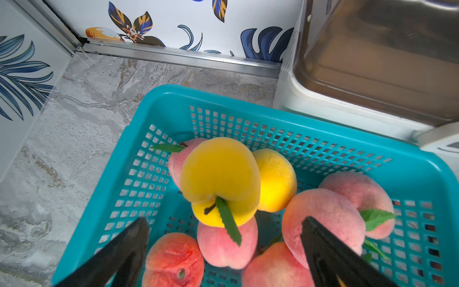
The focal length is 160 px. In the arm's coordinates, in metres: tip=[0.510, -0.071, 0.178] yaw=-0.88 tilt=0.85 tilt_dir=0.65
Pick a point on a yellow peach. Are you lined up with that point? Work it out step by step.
Yellow peach: at (220, 181)
Spot straight below the gripper: (224, 221)
Offset right in the picture ~ -0.003 m
Offset up in the picture ~ 0.029 m
Picture right, in the arm's axes = (cos(yaw), sin(yaw)) = (cos(-0.88), sin(-0.88)) = (0.637, -0.771)
Picture up, in the arm's axes = (-sin(yaw), cos(yaw)) = (0.771, 0.637)
Move = offset right * picture right + offset up * picture up = -0.003 * (0.637, -0.771) + 0.029 * (0.771, 0.637) = (0.020, 0.021) m
Target = tip + move = (0.510, -0.071) + (0.020, 0.021) = (0.530, -0.050) m
Distance to move = sqrt(0.020**2 + 0.021**2) = 0.029 m
Lined up (within 0.02 m)? 0.029 >= 0.02, so no
